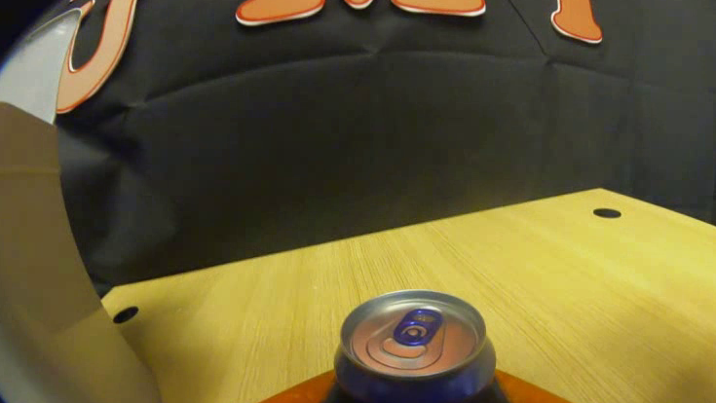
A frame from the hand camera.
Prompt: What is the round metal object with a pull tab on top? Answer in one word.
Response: Can

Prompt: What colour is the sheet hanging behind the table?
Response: black

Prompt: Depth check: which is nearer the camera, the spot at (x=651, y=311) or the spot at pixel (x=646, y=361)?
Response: spot at pixel (x=646, y=361)

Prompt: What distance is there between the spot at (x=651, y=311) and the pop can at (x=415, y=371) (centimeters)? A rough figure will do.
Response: 31

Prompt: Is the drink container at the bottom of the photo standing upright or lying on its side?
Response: standing upright

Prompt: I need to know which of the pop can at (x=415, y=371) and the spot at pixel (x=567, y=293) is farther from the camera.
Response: spot at pixel (x=567, y=293)

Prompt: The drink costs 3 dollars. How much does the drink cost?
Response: The drink costs 3 dollars.

